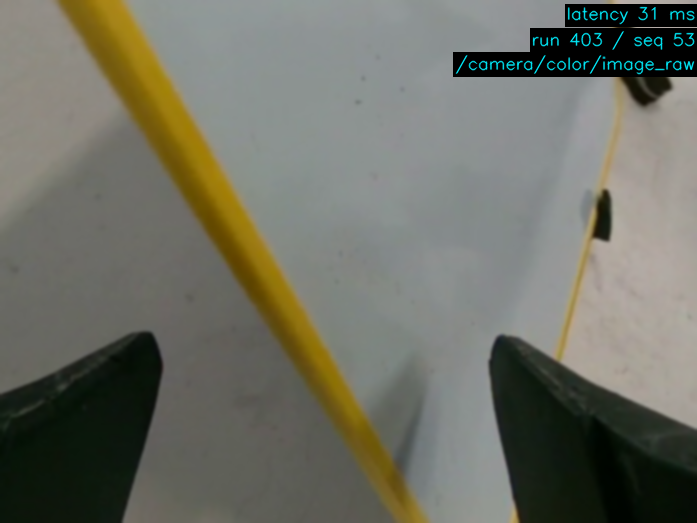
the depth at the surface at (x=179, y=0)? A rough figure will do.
~4 inches.

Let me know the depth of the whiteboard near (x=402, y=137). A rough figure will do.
~6 inches.

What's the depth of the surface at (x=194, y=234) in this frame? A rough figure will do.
~10 inches.

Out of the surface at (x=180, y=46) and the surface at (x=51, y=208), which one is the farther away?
The surface at (x=51, y=208).

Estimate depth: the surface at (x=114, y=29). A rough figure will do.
~3 inches.

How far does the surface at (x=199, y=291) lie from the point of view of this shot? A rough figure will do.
~9 inches.

